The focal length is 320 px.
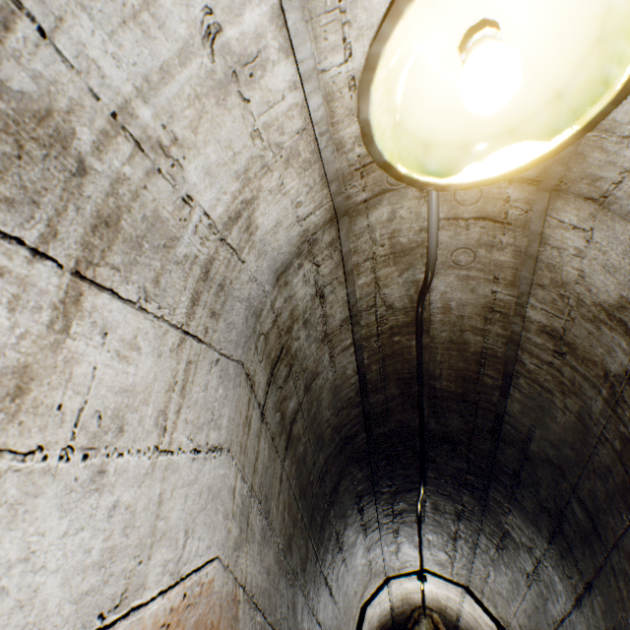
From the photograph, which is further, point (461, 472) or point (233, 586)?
point (461, 472)

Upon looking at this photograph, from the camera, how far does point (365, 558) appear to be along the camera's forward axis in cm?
321

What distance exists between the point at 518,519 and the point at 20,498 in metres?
2.99

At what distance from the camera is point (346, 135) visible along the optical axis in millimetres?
1136

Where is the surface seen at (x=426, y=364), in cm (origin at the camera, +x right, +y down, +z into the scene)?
(71, 32, 201)

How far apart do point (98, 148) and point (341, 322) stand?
132 cm

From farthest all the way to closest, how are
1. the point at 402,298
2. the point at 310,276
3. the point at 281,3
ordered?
the point at 402,298
the point at 310,276
the point at 281,3

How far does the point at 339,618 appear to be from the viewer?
2.89 meters

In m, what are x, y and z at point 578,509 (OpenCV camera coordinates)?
(1.53, 1.13, 1.83)

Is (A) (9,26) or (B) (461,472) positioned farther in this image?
(B) (461,472)

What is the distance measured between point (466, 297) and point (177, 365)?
4.79ft

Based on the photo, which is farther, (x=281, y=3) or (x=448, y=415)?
(x=448, y=415)

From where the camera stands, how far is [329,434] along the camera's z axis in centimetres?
210

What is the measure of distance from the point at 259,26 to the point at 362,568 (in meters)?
4.19

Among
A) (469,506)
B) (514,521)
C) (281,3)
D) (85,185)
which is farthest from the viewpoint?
(469,506)

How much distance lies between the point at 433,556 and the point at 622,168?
3901 millimetres

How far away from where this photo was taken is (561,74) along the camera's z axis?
0.62 m

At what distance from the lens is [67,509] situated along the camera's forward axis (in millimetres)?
598

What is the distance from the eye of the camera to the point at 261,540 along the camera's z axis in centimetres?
142

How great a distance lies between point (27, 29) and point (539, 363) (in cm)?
215

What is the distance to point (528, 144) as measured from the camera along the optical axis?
0.71 meters

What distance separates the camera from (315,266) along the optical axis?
5.08 ft

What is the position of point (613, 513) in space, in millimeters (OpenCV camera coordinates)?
(1512, 1004, 1595)
